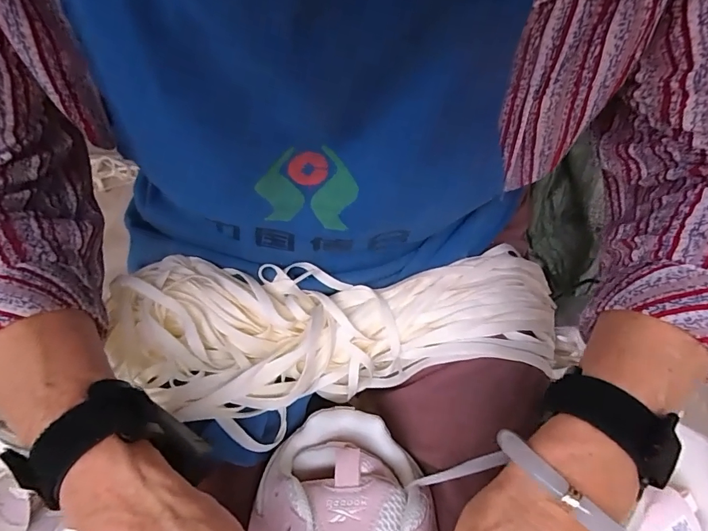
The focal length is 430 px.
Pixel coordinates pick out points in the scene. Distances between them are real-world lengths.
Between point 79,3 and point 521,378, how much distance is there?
331mm

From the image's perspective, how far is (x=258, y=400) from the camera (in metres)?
0.307

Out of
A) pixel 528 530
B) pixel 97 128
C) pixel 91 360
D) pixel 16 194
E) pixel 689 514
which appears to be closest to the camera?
pixel 528 530

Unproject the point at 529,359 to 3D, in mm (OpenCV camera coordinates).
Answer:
(133, 71, 328)

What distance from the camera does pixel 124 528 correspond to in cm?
17.7

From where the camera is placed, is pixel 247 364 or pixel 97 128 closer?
pixel 97 128

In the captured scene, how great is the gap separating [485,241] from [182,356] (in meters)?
0.257

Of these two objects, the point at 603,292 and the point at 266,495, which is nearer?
the point at 603,292

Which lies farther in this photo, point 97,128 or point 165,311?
point 165,311

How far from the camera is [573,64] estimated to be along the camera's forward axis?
214 millimetres

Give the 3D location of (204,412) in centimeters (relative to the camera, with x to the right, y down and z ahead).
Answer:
(-10.3, 10.1, 29.8)

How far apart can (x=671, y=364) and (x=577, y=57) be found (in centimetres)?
15.0

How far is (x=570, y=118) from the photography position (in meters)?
0.246

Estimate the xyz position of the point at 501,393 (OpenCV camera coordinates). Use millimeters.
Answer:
(103, 89, 302)

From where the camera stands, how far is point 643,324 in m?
0.204

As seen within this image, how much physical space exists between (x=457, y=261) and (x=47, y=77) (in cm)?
29.1

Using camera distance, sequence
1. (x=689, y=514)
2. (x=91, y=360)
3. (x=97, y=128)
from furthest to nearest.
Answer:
(x=689, y=514), (x=97, y=128), (x=91, y=360)

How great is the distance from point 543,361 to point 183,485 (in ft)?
0.859

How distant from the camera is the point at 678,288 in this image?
20.4cm

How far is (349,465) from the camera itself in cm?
27.5

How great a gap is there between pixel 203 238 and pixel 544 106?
0.844 feet

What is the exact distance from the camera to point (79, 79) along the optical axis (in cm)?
22.8

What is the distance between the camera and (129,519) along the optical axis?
0.178 m
